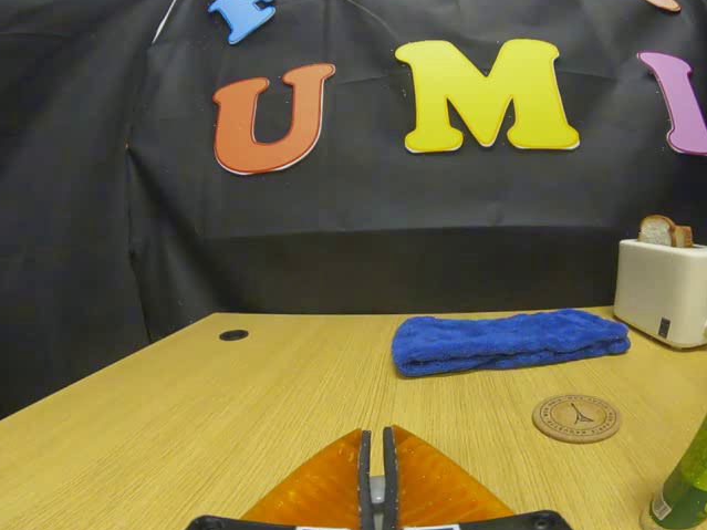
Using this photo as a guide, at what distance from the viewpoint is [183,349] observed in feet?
1.706

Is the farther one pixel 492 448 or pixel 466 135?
pixel 466 135

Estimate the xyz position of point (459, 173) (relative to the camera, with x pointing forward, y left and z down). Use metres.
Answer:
(0.582, -0.184, -0.185)

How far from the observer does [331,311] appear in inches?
26.74

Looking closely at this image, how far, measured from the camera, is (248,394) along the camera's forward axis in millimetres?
361

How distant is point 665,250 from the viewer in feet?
1.075

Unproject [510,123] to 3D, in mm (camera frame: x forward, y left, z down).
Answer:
(544, -276, -294)

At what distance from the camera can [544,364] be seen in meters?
0.367

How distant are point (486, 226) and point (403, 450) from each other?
0.520 m

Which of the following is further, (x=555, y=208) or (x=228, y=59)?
(x=228, y=59)

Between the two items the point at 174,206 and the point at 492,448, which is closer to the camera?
the point at 492,448

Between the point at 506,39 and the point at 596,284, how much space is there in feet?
1.877

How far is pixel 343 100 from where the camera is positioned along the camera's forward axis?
63.6cm

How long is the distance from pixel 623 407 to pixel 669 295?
0.206 m

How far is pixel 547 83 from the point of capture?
0.507m

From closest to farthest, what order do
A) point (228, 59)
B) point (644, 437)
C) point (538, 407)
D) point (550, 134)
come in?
point (644, 437), point (538, 407), point (550, 134), point (228, 59)

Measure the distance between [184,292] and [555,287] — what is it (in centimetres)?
80.9

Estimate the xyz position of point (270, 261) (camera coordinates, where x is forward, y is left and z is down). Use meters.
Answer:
(0.696, 0.167, -0.009)

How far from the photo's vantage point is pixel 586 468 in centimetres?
17.5

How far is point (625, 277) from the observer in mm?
435

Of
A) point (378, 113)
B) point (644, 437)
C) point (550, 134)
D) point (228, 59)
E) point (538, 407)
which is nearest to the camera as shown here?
point (644, 437)

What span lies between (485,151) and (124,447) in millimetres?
695

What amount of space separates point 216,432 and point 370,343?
278mm
